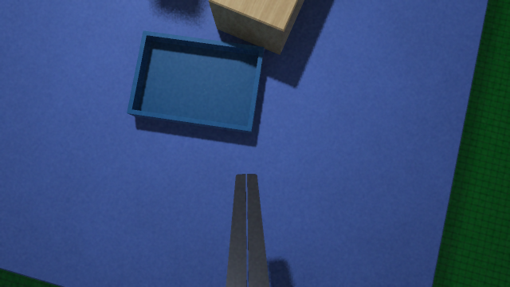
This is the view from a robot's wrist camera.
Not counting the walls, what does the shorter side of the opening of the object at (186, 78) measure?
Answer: 57 mm
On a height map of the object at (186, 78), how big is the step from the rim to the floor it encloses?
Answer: 10 mm
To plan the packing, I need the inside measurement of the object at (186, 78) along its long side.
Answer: 86 mm
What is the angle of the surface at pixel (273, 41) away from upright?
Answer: 0 deg
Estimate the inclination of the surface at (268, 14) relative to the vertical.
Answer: 90 deg
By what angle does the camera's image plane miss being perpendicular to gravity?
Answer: 6 deg
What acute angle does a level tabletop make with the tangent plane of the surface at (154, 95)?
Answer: 0 deg
